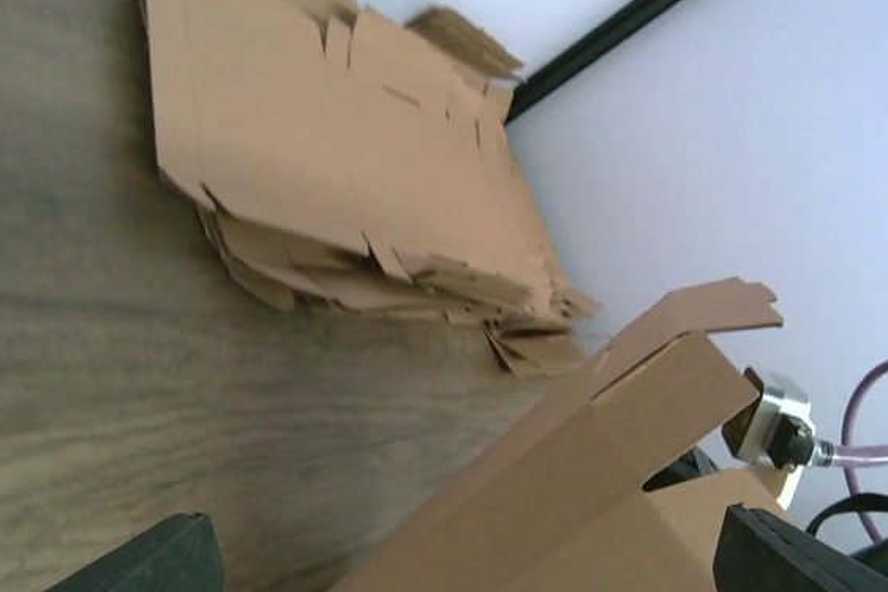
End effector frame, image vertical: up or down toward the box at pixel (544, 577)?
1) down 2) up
1) down
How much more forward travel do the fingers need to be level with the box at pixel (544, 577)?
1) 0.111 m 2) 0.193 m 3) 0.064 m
3) 0.064 m
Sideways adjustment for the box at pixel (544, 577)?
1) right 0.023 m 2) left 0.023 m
1) right 0.023 m
